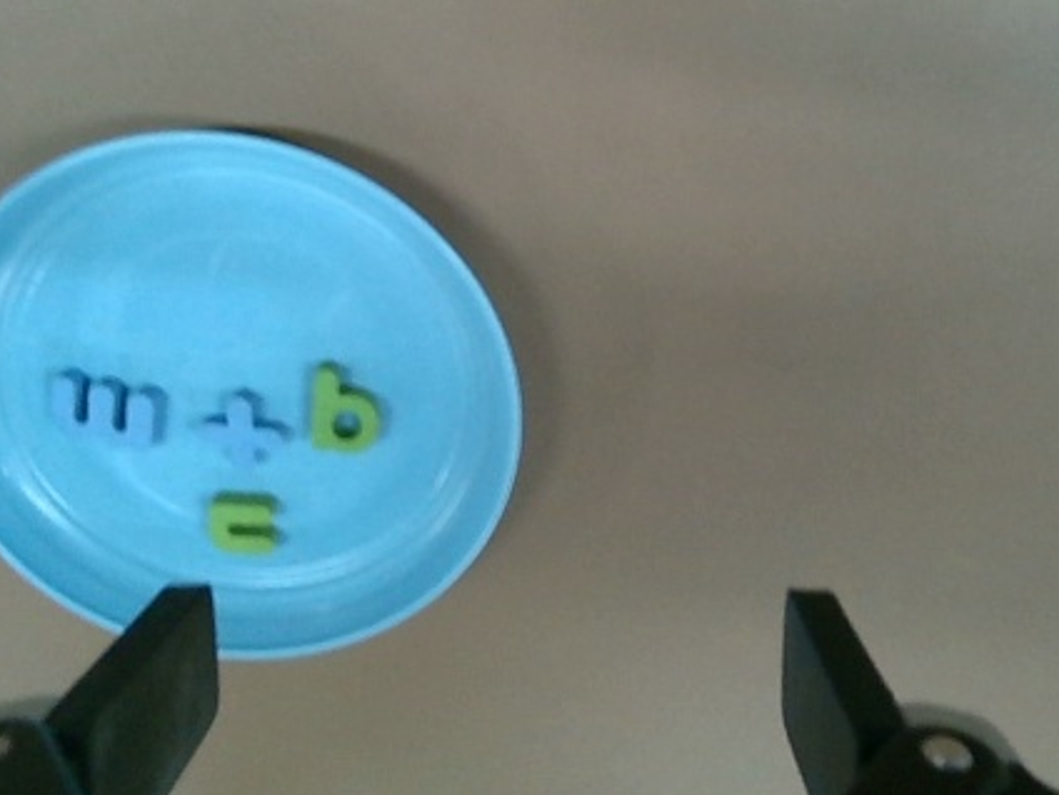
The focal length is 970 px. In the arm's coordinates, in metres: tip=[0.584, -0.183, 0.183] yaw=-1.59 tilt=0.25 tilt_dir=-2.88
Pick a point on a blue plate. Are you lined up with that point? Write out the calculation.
Blue plate: at (211, 361)
Spot straight below the gripper: (491, 311)
Offset right in the picture ~ -0.101 m
Offset up in the picture ~ -0.025 m
Picture right, in the arm's axes = (cos(yaw), sin(yaw)) = (cos(-1.59), sin(-1.59)) = (-0.019, -1.000)
Picture up, in the arm's axes = (-sin(yaw), cos(yaw)) = (1.000, -0.019)
Move = offset right * picture right + offset up * picture up = -0.101 * (-0.019, -1.000) + (-0.025) * (1.000, -0.019) = (-0.023, 0.101) m
New position = tip + move = (0.584, -0.183) + (-0.023, 0.101) = (0.561, -0.082) m
Length of the move = sqrt((-0.023)**2 + 0.101**2) = 0.104 m
Lined up (within 0.02 m)? 0.104 >= 0.02, so no
